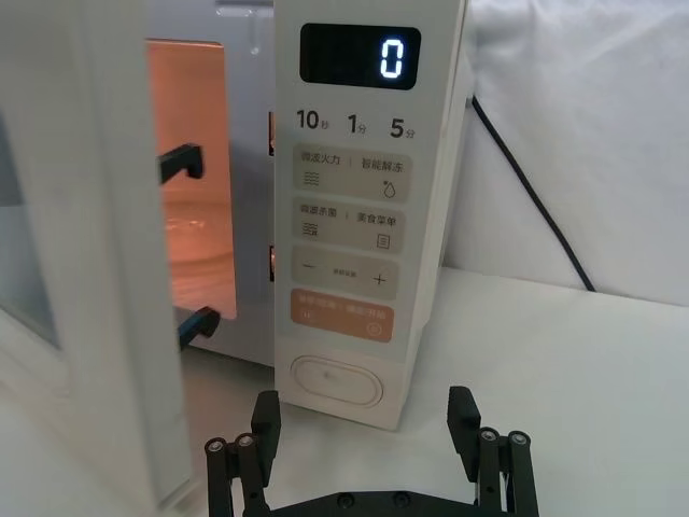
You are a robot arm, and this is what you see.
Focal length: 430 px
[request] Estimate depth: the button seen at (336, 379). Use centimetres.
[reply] 25.1 centimetres
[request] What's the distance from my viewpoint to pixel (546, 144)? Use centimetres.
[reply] 42.6 centimetres
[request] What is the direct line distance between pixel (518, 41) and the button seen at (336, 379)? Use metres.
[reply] 0.357 metres
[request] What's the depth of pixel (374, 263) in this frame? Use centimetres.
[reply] 21.4 centimetres
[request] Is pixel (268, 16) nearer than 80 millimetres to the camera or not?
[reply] no
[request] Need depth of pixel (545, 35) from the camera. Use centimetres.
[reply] 38.9 centimetres
